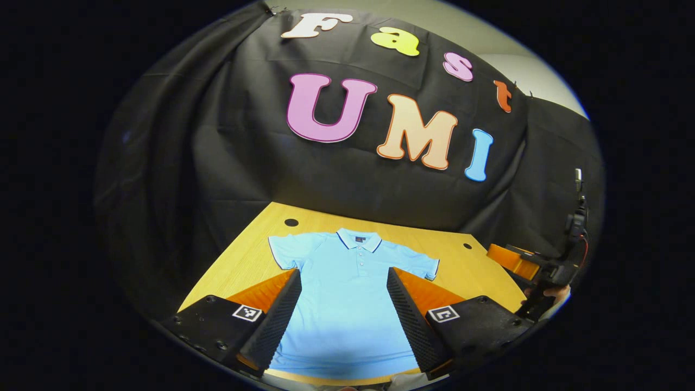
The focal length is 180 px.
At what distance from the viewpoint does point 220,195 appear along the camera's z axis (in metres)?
0.62

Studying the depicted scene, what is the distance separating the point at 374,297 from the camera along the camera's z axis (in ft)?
1.15

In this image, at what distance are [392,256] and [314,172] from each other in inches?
17.38

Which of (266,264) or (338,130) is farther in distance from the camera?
(338,130)

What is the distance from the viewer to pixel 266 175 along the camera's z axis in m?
0.65

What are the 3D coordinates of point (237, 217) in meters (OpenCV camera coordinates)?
(-0.505, 0.090, 0.672)

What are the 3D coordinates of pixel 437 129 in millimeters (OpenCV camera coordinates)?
(351, -314, 564)

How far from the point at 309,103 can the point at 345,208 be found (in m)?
0.49

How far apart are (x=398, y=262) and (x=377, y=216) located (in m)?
0.27

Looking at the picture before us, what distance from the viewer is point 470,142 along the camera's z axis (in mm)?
586

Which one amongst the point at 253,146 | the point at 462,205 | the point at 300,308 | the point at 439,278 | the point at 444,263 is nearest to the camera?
the point at 300,308

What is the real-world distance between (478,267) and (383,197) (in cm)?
51.7

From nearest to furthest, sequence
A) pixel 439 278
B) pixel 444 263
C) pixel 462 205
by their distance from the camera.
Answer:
pixel 439 278, pixel 444 263, pixel 462 205

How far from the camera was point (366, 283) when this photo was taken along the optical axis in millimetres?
394

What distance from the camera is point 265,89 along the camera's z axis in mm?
481

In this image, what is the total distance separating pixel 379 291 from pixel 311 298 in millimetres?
165

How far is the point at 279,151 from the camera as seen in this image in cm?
60.5

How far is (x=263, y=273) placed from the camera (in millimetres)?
347

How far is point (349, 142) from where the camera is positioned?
59.5cm

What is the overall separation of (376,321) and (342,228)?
368 mm

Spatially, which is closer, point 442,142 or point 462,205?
point 442,142

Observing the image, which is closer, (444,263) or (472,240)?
(444,263)

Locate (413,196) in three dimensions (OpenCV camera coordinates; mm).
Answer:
(271, -15, 686)
